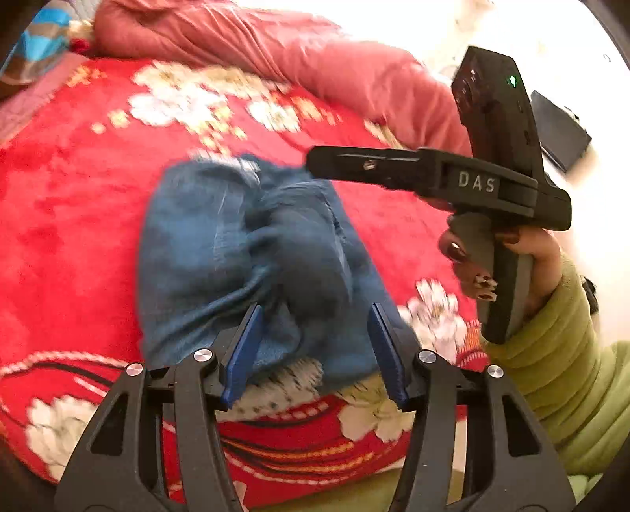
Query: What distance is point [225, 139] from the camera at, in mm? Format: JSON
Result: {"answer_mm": 276}
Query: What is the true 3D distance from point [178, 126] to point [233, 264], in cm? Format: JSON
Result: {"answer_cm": 24.4}
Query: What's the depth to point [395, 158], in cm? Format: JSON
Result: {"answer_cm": 9.4}
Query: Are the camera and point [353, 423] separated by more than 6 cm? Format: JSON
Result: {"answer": true}
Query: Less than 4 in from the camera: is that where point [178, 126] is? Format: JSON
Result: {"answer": false}
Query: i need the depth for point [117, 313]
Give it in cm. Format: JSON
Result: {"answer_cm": 11.3}
